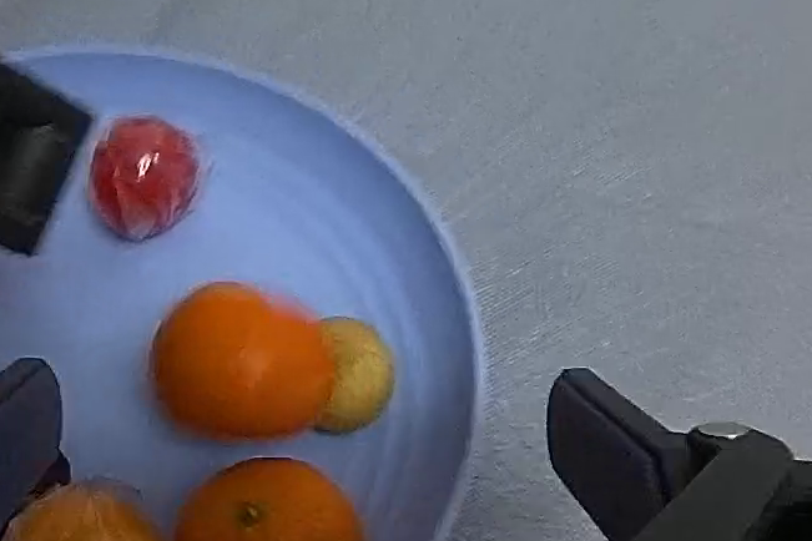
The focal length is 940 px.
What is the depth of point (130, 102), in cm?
27.2
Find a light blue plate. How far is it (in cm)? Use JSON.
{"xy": [303, 208], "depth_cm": 25.3}
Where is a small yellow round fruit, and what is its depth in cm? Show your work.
Pixel: (366, 378)
Edge pixels: (352, 431), (360, 320)
Span in pixels = √((360 - 352)² + (431 - 320)²) = 111 px
Actual span ≈ 2.6 cm
Distance from the camera = focal length · actual span / span in pixels = 940 · 2.6 / 111 = 22.0 cm
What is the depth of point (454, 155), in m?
0.29
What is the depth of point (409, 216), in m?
0.24
